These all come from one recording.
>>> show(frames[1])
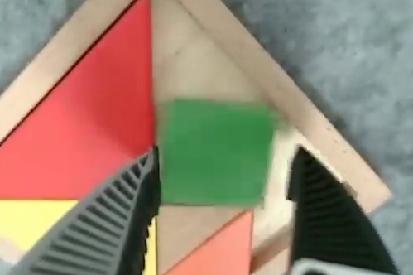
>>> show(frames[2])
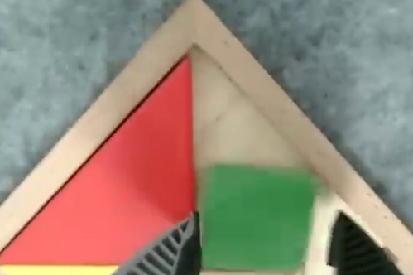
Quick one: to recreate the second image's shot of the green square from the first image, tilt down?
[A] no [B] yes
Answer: [A] no
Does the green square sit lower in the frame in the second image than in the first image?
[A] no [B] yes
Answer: [B] yes
